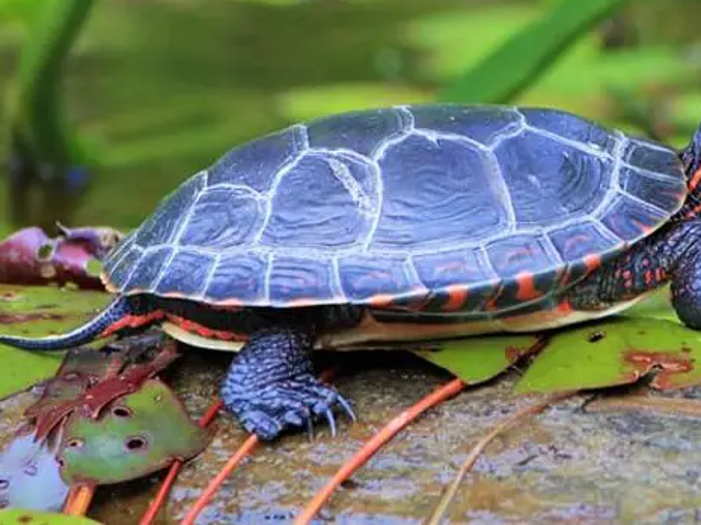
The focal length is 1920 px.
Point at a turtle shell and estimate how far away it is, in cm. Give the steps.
Position in the image: (406, 213)
Edge pixels: (107, 258), (682, 181)
Apparent span = sqrt((682 - 107)**2 + (258 - 181)**2) = 580 px
Real span ~ 13.5 cm
Depth = focal length * real span / apparent span = 1920 * 13.5 / 580 = 44.7 cm
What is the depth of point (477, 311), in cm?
44.6
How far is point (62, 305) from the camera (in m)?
0.495
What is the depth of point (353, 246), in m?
0.439
